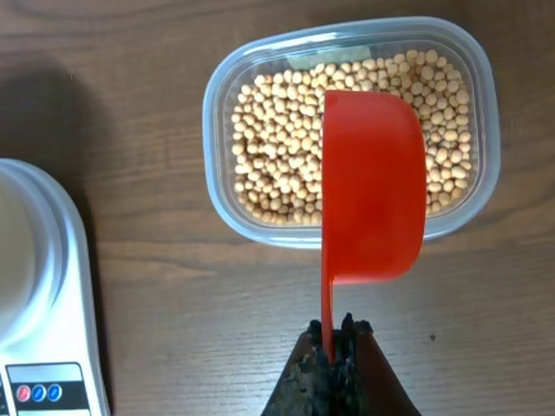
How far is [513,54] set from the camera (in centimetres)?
26.3

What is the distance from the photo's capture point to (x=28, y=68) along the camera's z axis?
1.200ft

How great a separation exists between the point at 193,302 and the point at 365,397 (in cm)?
27.7

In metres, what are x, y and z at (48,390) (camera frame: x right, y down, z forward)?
(-0.175, 0.141, 0.339)

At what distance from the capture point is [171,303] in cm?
33.1

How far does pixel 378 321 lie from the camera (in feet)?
0.941

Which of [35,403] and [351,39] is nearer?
[351,39]

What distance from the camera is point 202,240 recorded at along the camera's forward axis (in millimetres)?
323

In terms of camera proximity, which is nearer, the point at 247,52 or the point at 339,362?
the point at 339,362

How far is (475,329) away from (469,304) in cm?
1.7

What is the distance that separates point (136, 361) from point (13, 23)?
11.62 inches

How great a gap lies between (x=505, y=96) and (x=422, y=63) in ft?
0.264

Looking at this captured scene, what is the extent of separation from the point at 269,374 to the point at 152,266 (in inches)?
4.80

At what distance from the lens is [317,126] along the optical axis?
24.3 cm

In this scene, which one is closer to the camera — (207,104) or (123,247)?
(207,104)

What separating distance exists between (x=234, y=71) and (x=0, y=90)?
245 millimetres

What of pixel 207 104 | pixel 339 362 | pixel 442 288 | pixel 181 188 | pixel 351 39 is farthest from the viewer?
pixel 181 188

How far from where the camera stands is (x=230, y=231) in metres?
0.317

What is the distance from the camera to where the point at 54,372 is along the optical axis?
1.102 feet

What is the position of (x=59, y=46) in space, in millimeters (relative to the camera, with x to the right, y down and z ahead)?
(-174, -130, 357)

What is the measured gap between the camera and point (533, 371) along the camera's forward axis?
0.258 metres

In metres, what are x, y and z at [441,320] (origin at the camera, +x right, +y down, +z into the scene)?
(0.113, 0.077, 0.275)

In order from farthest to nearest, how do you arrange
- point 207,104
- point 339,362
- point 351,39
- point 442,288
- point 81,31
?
point 81,31 > point 442,288 > point 207,104 > point 351,39 > point 339,362
